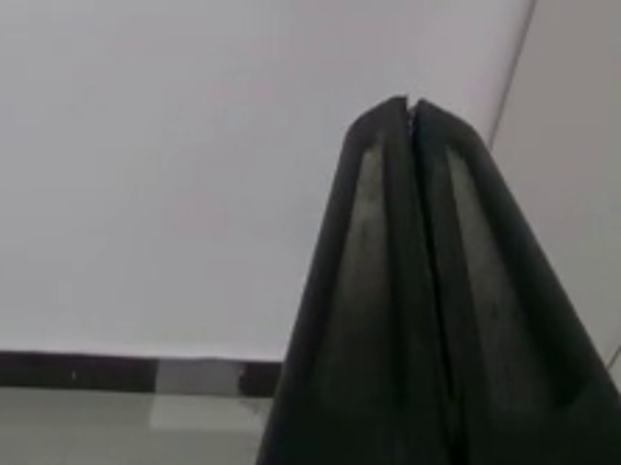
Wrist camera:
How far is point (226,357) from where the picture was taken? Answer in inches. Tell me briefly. Around 36.3 inches.
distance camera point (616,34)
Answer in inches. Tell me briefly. It's about 17.6 inches away.
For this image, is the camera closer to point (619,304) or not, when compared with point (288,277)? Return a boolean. true
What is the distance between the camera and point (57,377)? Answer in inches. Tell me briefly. About 36.7 inches.
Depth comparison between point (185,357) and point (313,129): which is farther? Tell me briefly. Point (185,357) is further away.
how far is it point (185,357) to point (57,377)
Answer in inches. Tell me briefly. Around 5.2 inches, point to point.
